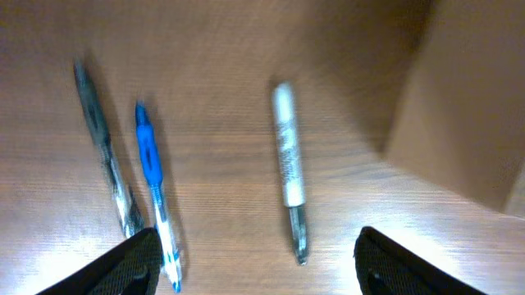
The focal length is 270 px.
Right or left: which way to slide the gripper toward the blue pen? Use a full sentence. For alignment with the blue pen, the direction of travel is left.
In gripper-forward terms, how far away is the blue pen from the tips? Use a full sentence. To be level with the blue pen, the gripper must still advance 87 millimetres.
